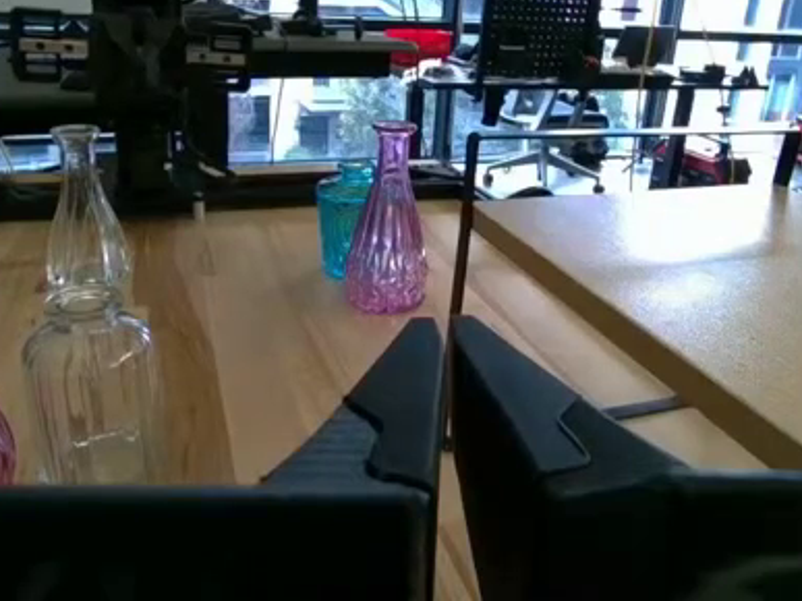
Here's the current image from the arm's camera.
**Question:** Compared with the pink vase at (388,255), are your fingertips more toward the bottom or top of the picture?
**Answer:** Bottom

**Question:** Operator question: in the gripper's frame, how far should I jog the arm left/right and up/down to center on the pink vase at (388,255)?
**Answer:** 0.5 cm to the left, 14.8 cm down

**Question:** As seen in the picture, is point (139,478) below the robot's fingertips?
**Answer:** Yes

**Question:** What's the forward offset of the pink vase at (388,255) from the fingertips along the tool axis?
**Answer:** Around 38.9 cm

